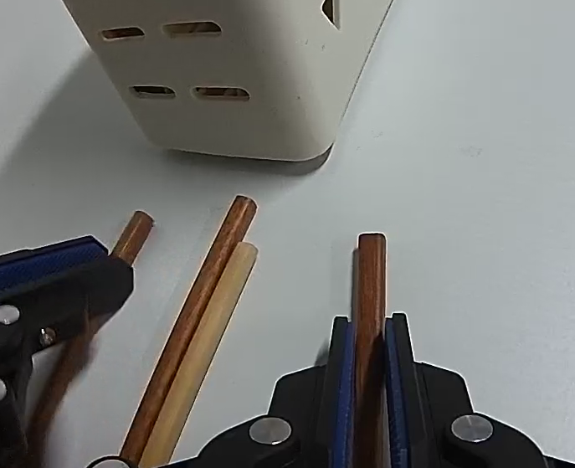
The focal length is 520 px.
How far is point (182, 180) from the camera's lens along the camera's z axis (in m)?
0.183

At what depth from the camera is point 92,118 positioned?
22.3cm

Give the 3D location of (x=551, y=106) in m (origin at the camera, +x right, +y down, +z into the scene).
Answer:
(0.089, -0.043, 0.155)

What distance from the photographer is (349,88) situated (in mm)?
170

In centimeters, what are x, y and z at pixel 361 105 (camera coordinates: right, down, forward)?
(2.6, -4.5, 17.8)

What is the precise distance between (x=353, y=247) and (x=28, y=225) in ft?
0.451

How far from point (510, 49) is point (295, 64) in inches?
3.68

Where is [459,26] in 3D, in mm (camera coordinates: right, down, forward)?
(68, -84, 188)

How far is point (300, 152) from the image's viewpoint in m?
0.161

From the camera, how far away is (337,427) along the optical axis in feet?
0.277

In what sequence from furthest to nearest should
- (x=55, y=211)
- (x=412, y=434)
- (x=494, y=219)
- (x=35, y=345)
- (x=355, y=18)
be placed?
(x=55, y=211)
(x=355, y=18)
(x=494, y=219)
(x=35, y=345)
(x=412, y=434)

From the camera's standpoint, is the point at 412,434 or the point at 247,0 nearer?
the point at 412,434

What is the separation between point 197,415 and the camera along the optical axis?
133mm

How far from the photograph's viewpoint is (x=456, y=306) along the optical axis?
0.425 ft

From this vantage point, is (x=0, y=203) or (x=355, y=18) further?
(x=0, y=203)

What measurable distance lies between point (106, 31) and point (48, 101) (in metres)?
0.127

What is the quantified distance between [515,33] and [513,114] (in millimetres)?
47

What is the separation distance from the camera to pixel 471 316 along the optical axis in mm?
127

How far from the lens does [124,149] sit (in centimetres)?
20.3

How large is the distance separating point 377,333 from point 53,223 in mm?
137

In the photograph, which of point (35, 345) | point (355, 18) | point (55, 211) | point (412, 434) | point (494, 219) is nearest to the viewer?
point (412, 434)

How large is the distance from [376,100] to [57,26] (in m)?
0.243

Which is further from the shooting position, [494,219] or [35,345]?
[494,219]
